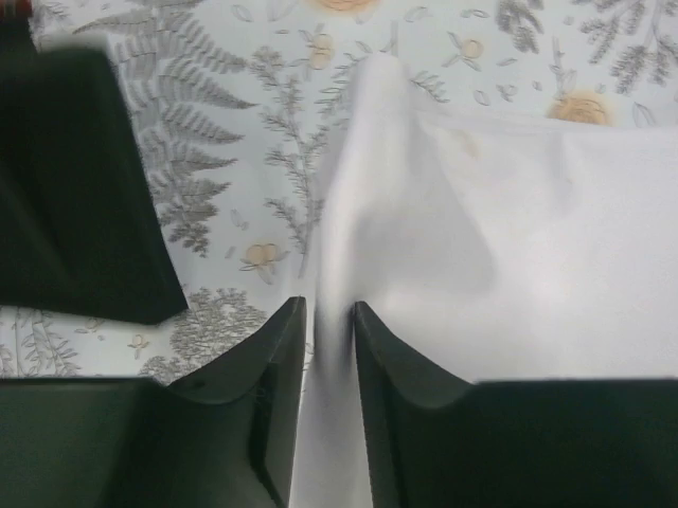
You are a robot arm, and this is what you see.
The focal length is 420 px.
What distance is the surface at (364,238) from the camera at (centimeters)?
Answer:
16.8
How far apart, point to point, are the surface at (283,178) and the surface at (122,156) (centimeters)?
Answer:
13.0
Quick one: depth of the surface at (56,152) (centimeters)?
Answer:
8.1
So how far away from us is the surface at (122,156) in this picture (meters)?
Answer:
0.086
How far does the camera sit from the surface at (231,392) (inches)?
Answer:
2.7
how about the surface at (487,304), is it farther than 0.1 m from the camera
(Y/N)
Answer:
Y
